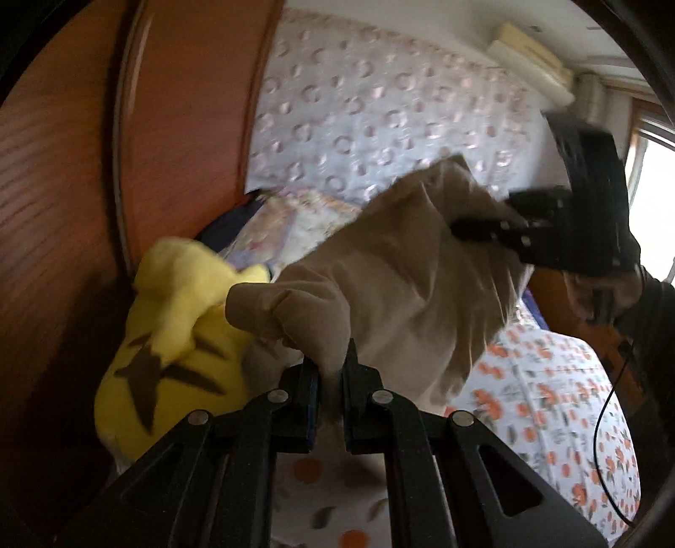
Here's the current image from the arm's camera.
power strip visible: False
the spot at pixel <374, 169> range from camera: 1.75 m
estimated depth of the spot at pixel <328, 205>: 1.18 m
